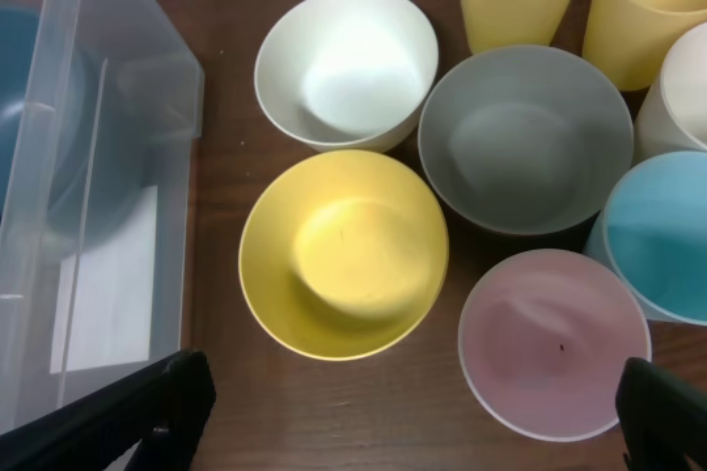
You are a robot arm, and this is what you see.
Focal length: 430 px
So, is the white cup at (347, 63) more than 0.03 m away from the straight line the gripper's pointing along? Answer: Yep.
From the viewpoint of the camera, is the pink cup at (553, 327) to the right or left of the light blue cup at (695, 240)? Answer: left
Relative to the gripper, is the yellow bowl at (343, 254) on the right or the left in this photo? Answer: left
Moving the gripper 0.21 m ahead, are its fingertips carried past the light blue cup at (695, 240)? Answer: Yep.
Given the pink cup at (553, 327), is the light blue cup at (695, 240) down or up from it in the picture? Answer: up
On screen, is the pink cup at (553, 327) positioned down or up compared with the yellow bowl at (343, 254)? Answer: down
